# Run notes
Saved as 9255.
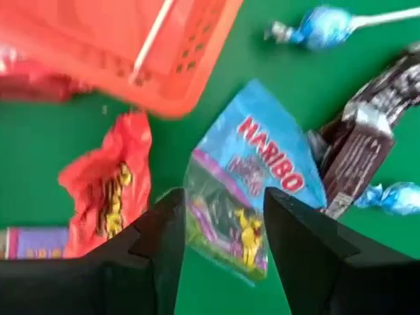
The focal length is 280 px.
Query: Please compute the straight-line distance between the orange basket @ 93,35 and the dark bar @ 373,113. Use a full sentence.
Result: The orange basket @ 93,35 and the dark bar @ 373,113 are 0.141 metres apart.
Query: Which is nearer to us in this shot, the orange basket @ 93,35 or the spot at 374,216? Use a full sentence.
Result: Of the orange basket @ 93,35 and the spot at 374,216, nearest the camera position is the orange basket @ 93,35.
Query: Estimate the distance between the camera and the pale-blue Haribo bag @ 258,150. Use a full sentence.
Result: The pale-blue Haribo bag @ 258,150 is at a depth of 0.144 metres.
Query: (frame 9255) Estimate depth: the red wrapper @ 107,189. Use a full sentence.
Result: The distance from the camera to the red wrapper @ 107,189 is 0.133 metres.
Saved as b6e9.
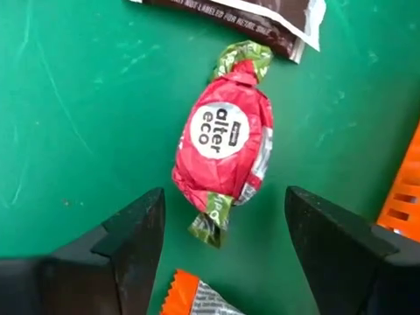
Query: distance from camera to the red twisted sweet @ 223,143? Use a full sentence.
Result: The red twisted sweet @ 223,143 appears at a camera distance of 0.098 metres.
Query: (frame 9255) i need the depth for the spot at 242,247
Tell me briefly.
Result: The camera depth at the spot at 242,247 is 0.143 metres.
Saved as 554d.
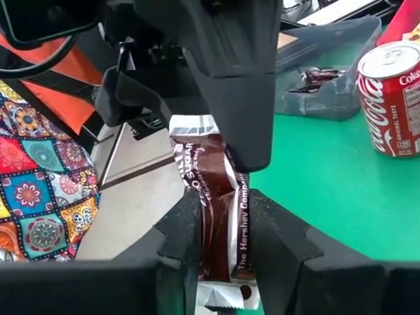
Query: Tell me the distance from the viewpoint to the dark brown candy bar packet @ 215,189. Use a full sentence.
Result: The z-distance from the camera to the dark brown candy bar packet @ 215,189 is 0.106 metres.
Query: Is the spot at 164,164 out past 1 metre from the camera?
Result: yep
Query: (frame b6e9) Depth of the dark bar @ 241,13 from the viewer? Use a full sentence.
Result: The z-distance from the camera to the dark bar @ 241,13 is 0.106 metres.
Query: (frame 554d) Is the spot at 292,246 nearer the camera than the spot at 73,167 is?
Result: yep
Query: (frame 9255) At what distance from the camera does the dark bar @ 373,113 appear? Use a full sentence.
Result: The dark bar @ 373,113 lies at roughly 0.145 metres from the camera.
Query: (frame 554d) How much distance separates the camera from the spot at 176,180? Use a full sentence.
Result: By my estimate, the spot at 176,180 is 2.043 metres from the camera.
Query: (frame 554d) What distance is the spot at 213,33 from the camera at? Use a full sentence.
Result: Seen from the camera, the spot at 213,33 lies at a depth of 0.105 metres.
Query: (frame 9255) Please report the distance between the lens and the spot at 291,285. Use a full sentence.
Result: The distance from the camera to the spot at 291,285 comes out to 0.085 metres.
